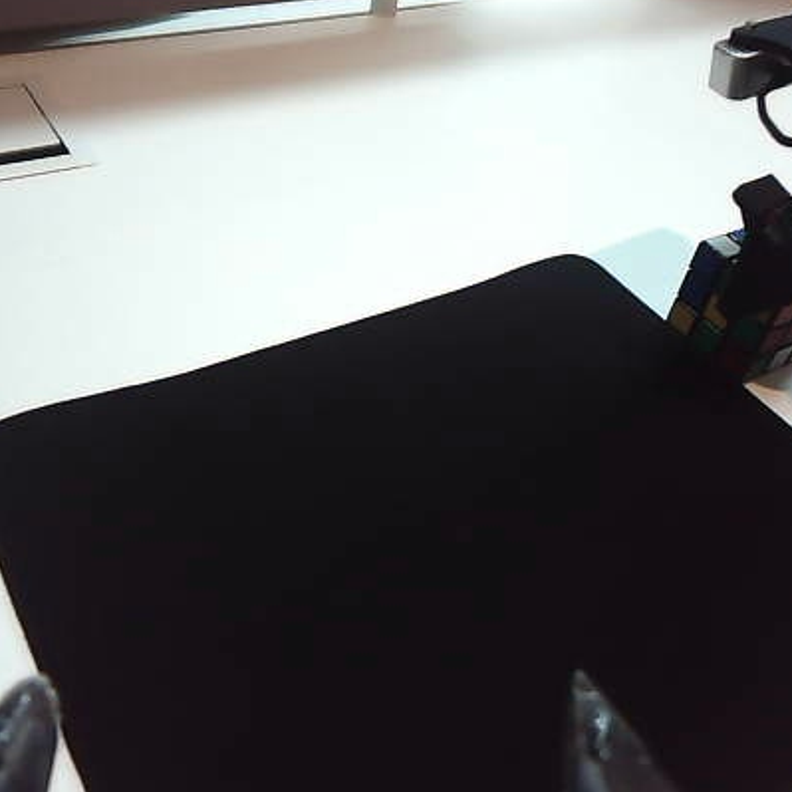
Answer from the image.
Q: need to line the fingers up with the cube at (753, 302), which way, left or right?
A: right
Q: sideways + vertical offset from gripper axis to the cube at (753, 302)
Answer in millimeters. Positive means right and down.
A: [189, 121]
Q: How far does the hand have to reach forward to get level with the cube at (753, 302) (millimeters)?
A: 353
